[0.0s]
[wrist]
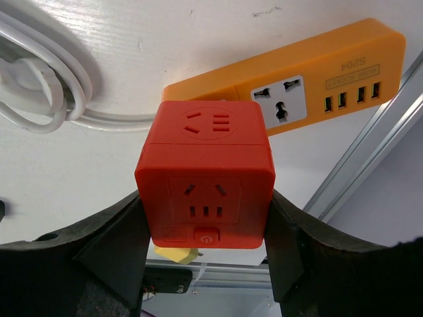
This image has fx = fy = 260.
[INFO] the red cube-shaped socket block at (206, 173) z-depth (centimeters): 10.7
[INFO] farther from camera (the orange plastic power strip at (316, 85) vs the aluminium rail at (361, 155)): aluminium rail
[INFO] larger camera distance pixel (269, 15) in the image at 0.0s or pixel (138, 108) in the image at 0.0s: pixel (138, 108) in the image at 0.0s
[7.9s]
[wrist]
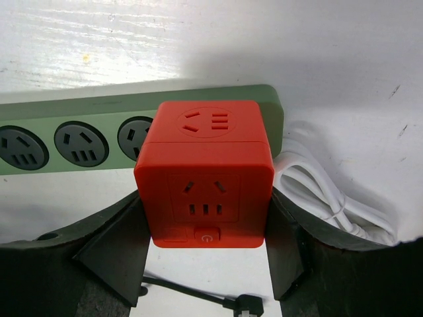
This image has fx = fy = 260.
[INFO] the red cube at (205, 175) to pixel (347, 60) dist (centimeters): 13.0
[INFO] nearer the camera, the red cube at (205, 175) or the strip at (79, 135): red cube
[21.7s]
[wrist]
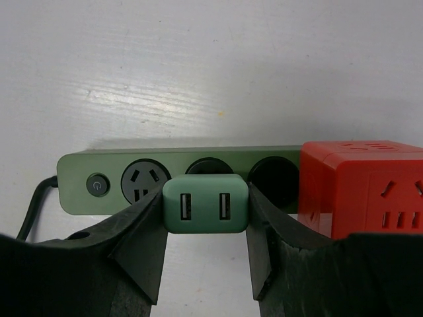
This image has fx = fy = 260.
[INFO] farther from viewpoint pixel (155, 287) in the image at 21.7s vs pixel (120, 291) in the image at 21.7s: pixel (155, 287) in the image at 21.7s
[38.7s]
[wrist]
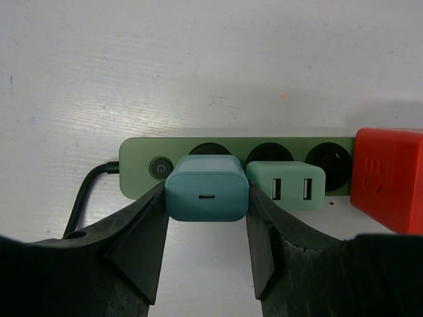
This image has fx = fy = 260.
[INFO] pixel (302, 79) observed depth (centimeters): 21.9
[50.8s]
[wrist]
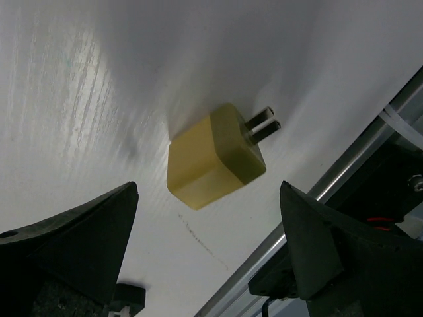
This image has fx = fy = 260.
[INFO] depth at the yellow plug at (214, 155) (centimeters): 11.5
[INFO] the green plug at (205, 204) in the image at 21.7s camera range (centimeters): 12.4
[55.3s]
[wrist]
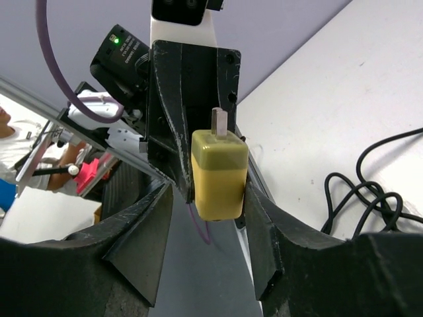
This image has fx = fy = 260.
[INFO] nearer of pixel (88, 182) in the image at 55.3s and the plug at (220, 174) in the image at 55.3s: plug at (220, 174) in the image at 55.3s
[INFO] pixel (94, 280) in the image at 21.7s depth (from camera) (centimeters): 5.9
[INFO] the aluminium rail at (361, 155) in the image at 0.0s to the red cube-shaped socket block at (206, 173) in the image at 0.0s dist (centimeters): 22.0
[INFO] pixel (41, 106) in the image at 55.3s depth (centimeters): 64.4
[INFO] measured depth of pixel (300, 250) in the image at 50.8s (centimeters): 11.2
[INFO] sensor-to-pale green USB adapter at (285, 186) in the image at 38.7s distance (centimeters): 14.8
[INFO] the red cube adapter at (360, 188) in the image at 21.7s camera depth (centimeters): 12.1
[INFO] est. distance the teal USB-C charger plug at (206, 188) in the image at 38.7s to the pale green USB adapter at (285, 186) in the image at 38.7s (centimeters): 4.7
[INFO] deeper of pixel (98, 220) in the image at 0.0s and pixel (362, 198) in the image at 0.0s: pixel (362, 198) in the image at 0.0s
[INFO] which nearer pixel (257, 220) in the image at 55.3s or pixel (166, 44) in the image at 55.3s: pixel (257, 220) in the image at 55.3s
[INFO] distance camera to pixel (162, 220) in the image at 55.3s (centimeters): 12.4
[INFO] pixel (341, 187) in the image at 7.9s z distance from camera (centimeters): 23.2
